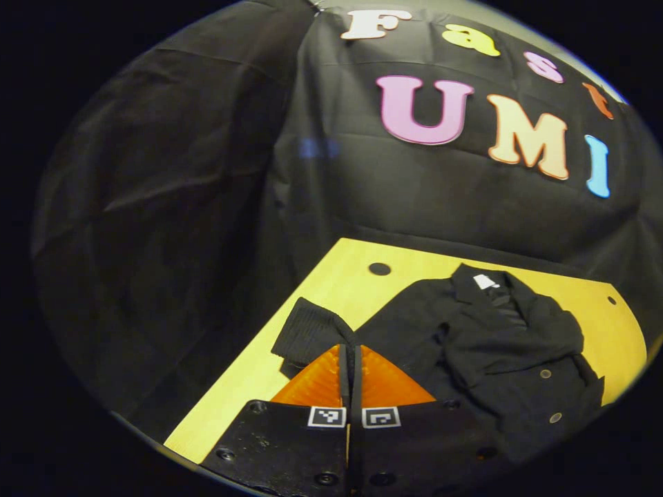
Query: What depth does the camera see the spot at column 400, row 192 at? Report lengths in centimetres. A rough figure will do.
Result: That's 66 centimetres.
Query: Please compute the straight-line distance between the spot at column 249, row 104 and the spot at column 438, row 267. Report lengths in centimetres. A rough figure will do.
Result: Approximately 70 centimetres.
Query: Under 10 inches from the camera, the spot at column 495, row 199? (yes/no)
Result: no
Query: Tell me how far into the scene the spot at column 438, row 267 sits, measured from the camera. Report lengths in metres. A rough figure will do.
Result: 0.47 metres, roughly.
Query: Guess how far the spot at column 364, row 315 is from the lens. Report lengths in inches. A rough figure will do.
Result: Looks like 13 inches.
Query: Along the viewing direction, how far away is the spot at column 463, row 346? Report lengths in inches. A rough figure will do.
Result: About 9 inches from the camera.
